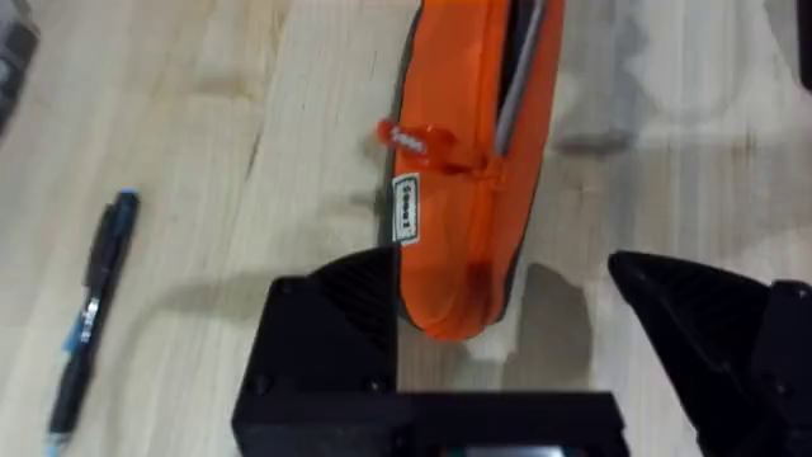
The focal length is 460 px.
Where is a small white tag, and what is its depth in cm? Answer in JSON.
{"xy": [407, 182], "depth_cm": 23.8}
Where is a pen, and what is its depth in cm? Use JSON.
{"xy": [114, 232], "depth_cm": 25.5}
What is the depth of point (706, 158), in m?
0.327
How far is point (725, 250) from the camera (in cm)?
31.3
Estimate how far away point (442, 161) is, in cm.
20.2
